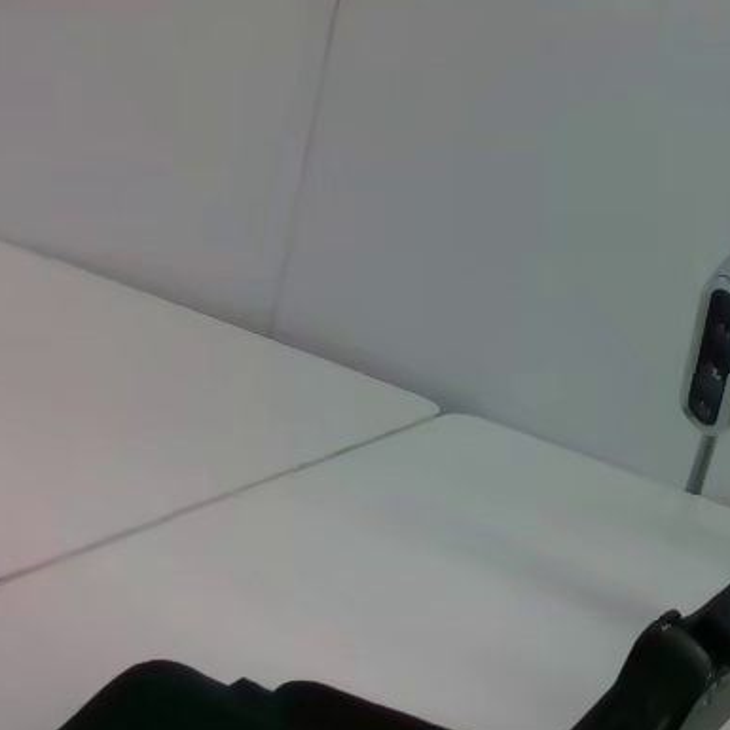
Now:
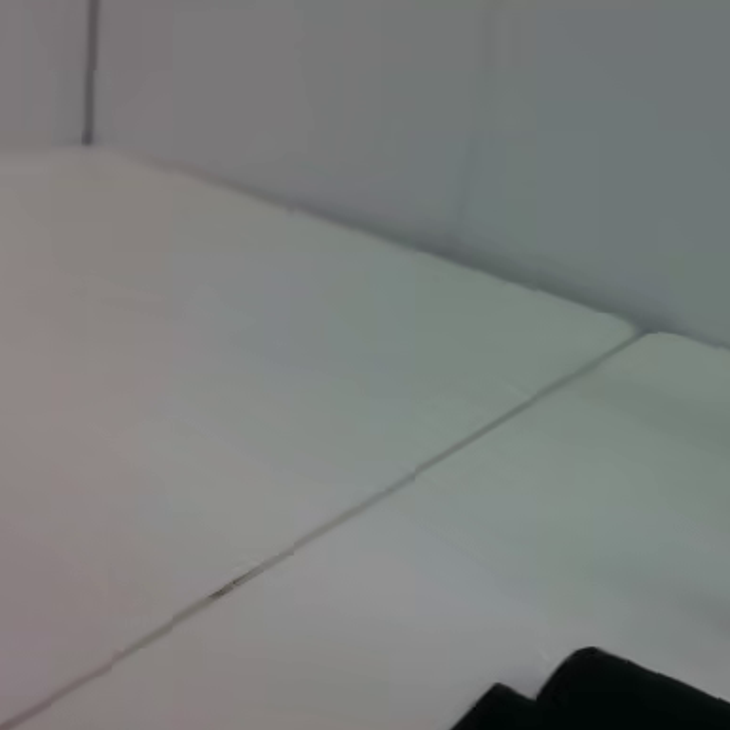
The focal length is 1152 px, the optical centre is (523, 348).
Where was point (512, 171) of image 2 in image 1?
[334, 254]
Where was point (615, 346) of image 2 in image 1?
[418, 419]
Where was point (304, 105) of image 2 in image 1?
[133, 180]
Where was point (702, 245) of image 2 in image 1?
[508, 332]
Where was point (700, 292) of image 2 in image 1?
[505, 376]
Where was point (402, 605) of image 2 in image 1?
[168, 611]
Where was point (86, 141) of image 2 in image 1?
out of view
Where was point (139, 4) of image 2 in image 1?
out of view
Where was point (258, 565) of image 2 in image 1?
[24, 569]
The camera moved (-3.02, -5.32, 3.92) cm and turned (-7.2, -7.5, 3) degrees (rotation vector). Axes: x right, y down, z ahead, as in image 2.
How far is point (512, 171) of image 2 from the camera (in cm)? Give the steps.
Match in image 1: (334, 254)
Lens distortion: small
With the camera's turn undone = (334, 254) rotated by (7.2, 7.5, -3) degrees = (476, 114)
Disparity in y = 114 − 171 = -57 px
Pixels from centre = 114 − 348 = -234 px
Depth = (focal length × move down − pixels from centre × move ahead) / disparity = (1152 × (-5.32) − (-234) × 3.92) / (-57) = (-6128.64 − (-917.28)) / (-57) = -5211.36 / (-57) = 91.4 cm
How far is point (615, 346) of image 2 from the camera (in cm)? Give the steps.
Match in image 1: (418, 419)
Lens distortion: small
With the camera's turn undone = (418, 419) rotated by (7.2, 7.5, -3) degrees = (569, 275)
Disparity in y = 275 − 346 = -71 px
Pixels from centre = 275 − 348 = -73 px
Depth = (focal length × move down − pixels from centre × move ahead) / disparity = (1152 × (-5.32) − (-73) × 3.92) / (-71) = (-6128.64 − (-286.16)) / (-71) = -5842.48 / (-71) = 82.3 cm
